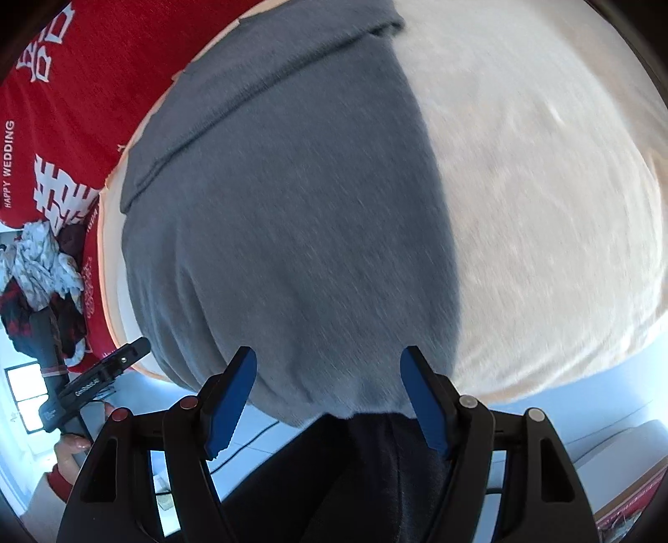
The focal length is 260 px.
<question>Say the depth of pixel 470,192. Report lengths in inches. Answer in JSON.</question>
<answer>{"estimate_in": 4.6}</answer>
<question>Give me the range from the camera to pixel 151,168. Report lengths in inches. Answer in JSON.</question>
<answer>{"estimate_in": 9.8}</answer>
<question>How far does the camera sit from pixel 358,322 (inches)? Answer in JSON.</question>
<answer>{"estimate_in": 5.9}</answer>
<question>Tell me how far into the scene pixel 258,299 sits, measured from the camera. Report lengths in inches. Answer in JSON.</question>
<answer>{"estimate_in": 6.7}</answer>
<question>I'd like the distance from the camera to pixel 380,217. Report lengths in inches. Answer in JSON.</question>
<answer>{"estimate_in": 5.2}</answer>
